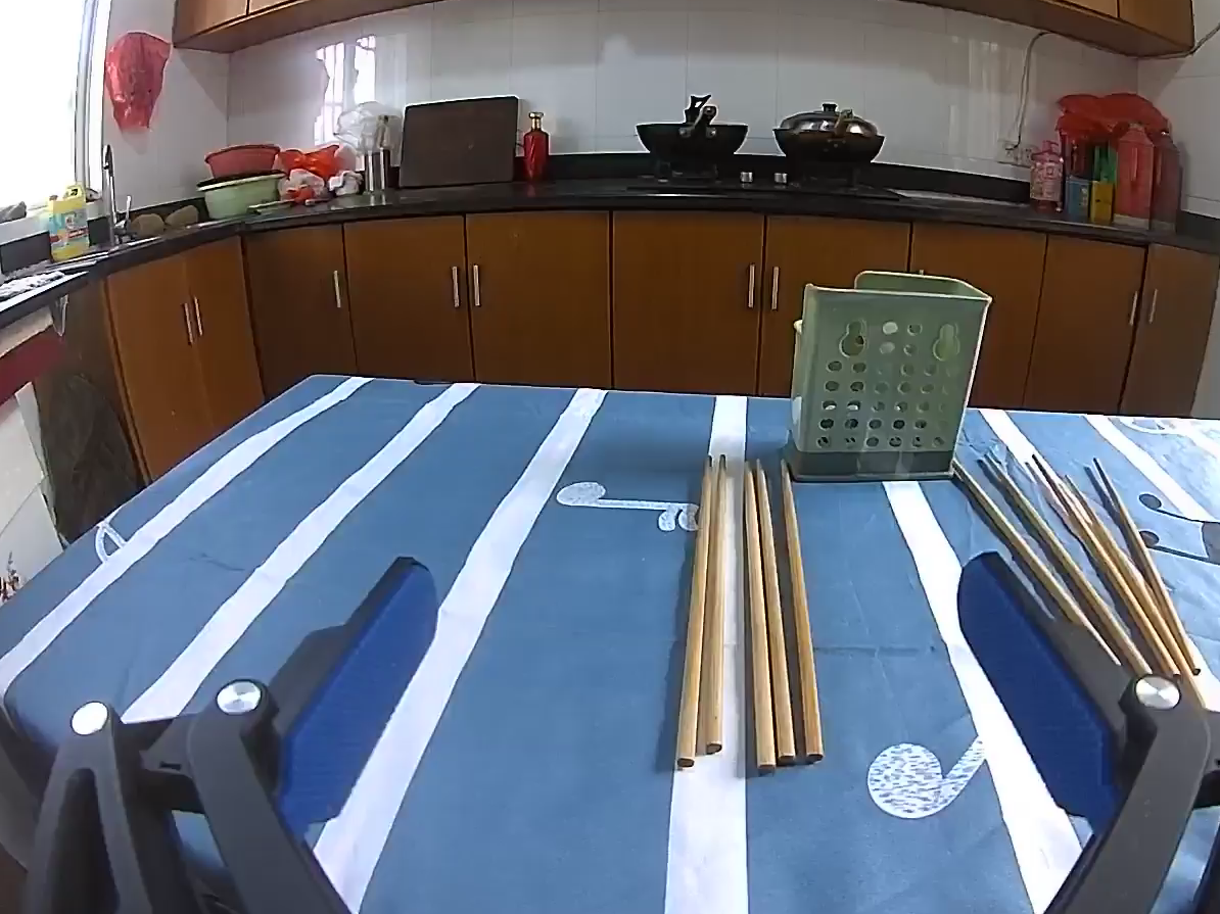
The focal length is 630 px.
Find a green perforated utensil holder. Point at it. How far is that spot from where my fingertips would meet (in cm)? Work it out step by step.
Where the fingertips would meet: pixel (700, 553), depth ≈ 13.1 cm
Green perforated utensil holder: pixel (887, 352), depth ≈ 40.3 cm
Forward = object depth - fingertip depth = 40.3 - 13.1 = 27.2 cm
Right of the fingertips ≈ 12.3 cm
Down from the fingertips ≈ -5.9 cm
Straight-line distance = √(forward² + right² + down²) = √(27.2² + 12.3² + (-5.9)²) = 30.4 cm
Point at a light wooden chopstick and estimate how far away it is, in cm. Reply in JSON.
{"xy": [705, 495], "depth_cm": 40.6}
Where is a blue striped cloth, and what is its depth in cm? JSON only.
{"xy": [518, 840], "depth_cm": 17.4}
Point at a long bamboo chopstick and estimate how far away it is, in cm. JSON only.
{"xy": [791, 523], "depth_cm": 37.6}
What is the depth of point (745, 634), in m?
0.290
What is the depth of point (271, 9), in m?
1.377
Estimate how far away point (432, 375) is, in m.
1.584
